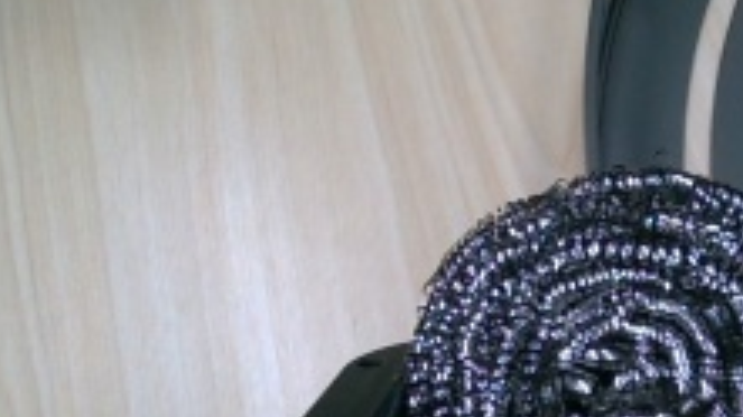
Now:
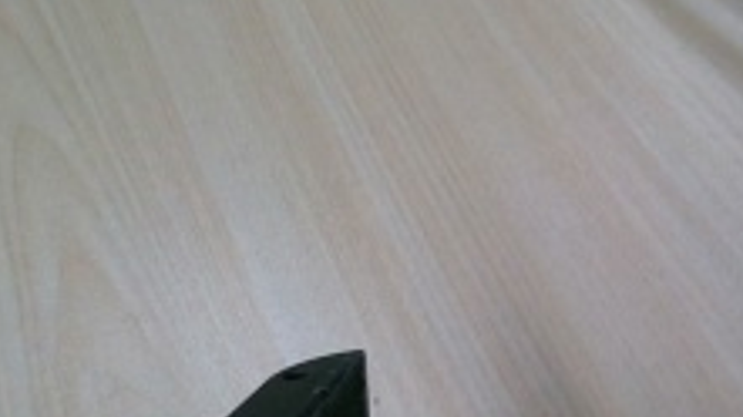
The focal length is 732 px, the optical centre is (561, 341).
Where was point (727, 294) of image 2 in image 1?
out of view
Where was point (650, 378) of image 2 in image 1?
out of view
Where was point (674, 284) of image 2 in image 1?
out of view
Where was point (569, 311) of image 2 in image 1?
out of view
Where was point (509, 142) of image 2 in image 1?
out of view
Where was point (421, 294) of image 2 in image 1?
out of view
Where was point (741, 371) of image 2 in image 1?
out of view
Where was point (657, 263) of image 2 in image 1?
out of view
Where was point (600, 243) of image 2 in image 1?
out of view
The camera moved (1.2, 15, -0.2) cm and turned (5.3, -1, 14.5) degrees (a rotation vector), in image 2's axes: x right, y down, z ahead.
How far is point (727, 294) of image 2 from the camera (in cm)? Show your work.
Same point in image 1: out of view, so can't triangulate
Estimated depth ≈ 15.2 cm
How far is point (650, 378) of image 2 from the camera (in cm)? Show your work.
Same point in image 1: out of view, so can't triangulate
Estimated depth ≈ 14.9 cm
